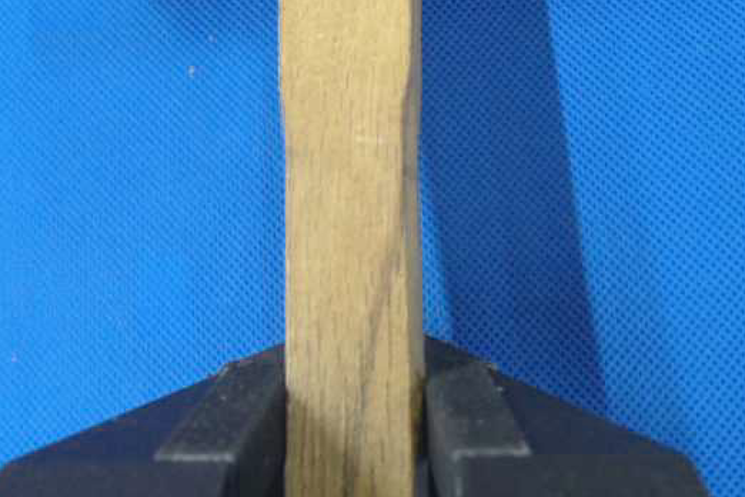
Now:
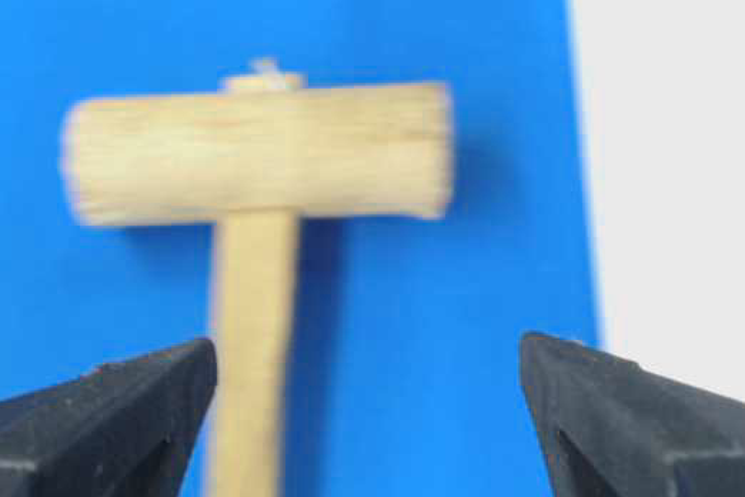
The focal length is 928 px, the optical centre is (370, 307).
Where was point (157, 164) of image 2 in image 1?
out of view
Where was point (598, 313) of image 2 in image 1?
out of view
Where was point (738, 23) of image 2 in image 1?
out of view
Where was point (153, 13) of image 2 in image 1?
out of view
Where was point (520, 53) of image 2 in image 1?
out of view
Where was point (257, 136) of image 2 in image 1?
out of view
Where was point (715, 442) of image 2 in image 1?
on the gripper
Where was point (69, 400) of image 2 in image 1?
on the gripper
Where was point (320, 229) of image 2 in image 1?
out of view
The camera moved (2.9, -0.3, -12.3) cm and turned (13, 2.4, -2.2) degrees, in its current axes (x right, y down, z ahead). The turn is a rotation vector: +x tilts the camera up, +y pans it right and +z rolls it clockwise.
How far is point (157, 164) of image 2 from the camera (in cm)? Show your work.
In image 1: out of view, so can't triangulate
Depth by eye ≈ 29.2 cm
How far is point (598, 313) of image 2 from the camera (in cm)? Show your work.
In image 1: out of view, so can't triangulate
Depth by eye ≈ 29.1 cm
